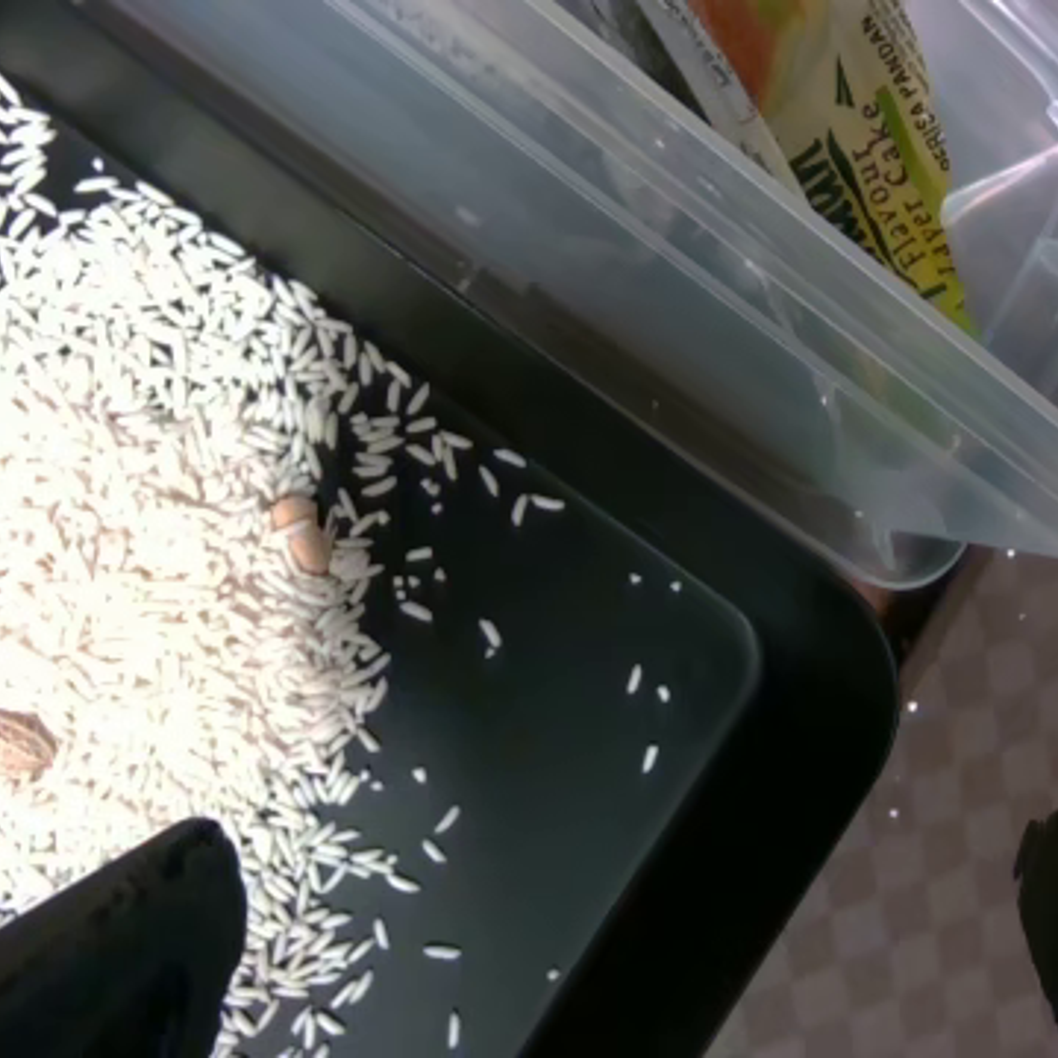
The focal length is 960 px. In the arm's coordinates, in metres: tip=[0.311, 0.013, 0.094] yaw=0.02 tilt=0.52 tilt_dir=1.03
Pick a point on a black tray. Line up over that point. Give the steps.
Black tray: at (627, 877)
Going straight down, the gripper lands at: (471, 684)
Error right in the image ≈ 0.034 m
Error up in the image ≈ -0.044 m
Image right, in the arm's axes = (cos(yaw), sin(yaw)) = (cos(0.02), sin(0.02)) = (1.000, 0.020)
Image up, in the arm's axes = (-sin(yaw), cos(yaw)) = (-0.020, 1.000)
Move = error right * image right + error up * image up = 0.034 * (1.000, 0.020) + (-0.044) * (-0.020, 1.000) = (0.035, -0.043) m
Goal = tip + move = (0.311, 0.013) + (0.035, -0.043) = (0.346, -0.030) m
Length of the move = sqrt(0.035^2 + (-0.043)^2) = 0.055 m
Already lined up (within 0.02 m)? 0.055 >= 0.02, so no
